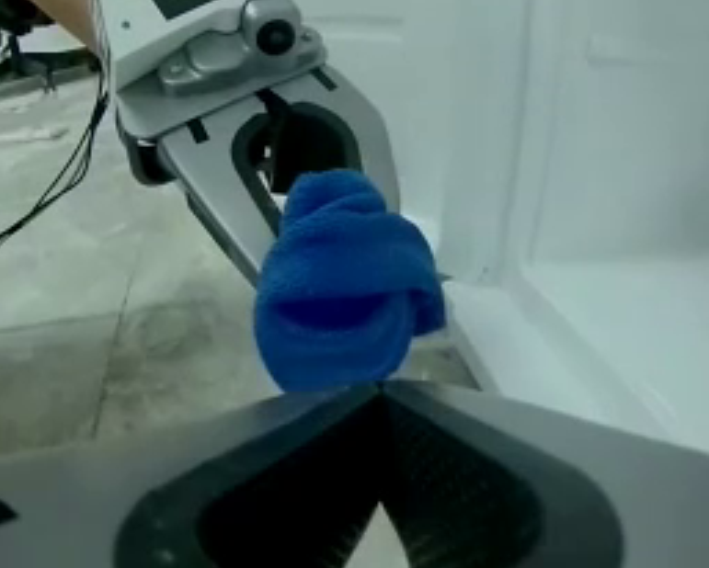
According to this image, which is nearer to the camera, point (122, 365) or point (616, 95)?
point (616, 95)

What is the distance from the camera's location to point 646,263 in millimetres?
261

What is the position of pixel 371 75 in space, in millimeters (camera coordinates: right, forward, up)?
(12, 285, 155)

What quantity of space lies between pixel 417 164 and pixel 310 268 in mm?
201

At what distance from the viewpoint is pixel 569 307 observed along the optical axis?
0.251 meters

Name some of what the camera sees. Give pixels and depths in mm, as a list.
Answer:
- cloth (346,285): 126 mm

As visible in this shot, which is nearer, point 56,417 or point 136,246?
point 56,417

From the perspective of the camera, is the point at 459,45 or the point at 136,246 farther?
the point at 136,246

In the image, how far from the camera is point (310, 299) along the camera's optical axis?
0.416 feet

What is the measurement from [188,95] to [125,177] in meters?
0.554

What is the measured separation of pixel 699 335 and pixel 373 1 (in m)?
0.314

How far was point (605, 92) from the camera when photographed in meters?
0.201

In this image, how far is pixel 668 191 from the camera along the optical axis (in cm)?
23.9

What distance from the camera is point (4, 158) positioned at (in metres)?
0.777

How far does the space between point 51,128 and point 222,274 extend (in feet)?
3.207

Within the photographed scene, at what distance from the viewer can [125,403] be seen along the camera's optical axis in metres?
0.292

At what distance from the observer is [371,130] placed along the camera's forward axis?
19.2cm

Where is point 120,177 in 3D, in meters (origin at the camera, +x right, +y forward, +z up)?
(-0.388, 0.620, 0.160)
